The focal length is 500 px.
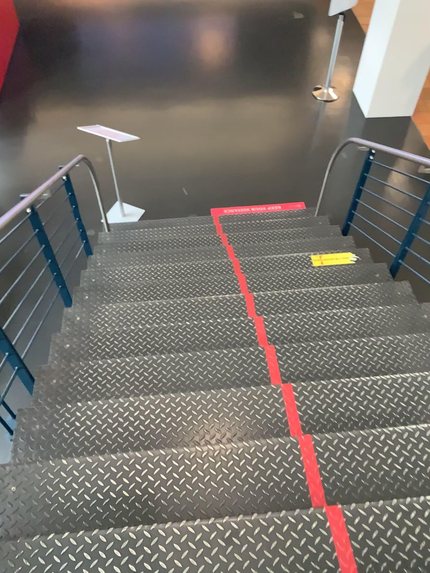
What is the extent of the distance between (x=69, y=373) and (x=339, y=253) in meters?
2.26

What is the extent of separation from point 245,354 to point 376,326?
0.78 metres

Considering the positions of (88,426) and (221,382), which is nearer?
(88,426)

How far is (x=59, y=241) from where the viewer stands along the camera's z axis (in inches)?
173

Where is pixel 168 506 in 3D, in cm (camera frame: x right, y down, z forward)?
(-15, 72, 165)

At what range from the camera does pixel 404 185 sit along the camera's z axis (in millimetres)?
3254

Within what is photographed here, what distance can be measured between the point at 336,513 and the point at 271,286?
1.88 meters

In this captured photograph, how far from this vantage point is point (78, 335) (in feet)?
9.08

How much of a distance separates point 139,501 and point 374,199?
2956 millimetres

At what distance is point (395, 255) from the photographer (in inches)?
130

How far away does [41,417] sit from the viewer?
6.87 ft

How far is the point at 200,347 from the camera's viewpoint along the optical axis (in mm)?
2611

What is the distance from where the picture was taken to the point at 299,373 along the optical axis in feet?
7.64

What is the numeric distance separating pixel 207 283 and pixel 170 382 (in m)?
1.19

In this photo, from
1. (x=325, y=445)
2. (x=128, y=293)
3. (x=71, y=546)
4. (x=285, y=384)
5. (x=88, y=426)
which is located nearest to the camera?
(x=71, y=546)

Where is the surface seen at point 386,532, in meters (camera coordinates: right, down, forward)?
(0.51, 0.73, 1.50)

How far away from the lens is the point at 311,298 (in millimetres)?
3101

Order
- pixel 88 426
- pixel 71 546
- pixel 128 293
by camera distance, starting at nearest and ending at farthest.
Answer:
pixel 71 546, pixel 88 426, pixel 128 293

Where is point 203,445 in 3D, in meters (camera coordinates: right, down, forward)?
(-0.04, 0.60, 1.90)

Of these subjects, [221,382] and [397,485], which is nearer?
[397,485]

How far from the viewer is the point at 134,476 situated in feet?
5.74

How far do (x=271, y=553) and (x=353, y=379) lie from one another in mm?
995

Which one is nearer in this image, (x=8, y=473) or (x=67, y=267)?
(x=8, y=473)
